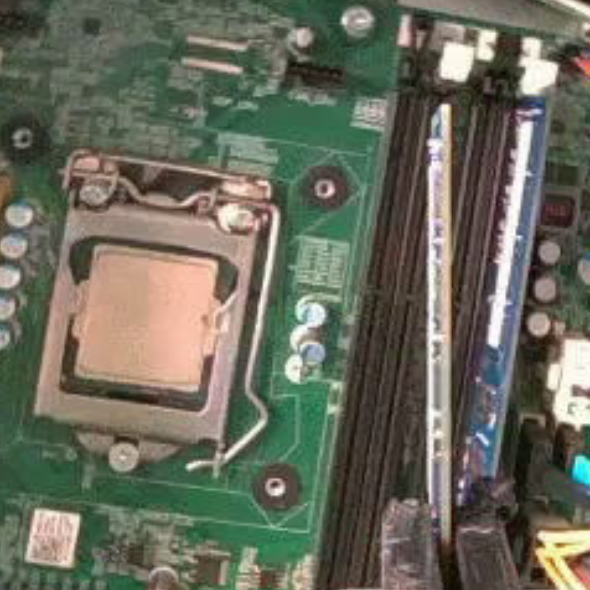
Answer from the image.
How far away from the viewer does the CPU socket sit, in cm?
24.2
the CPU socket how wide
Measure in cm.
5.2
